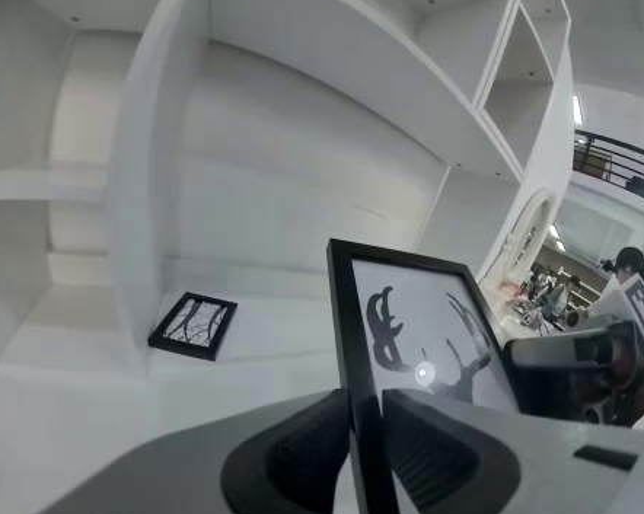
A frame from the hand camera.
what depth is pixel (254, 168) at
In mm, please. 444mm
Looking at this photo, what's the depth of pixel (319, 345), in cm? 43.1cm
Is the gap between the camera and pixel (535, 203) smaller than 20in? No
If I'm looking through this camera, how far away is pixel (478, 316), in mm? 134mm
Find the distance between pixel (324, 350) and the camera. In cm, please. 42.2cm
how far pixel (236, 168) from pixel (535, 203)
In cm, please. 152.4cm
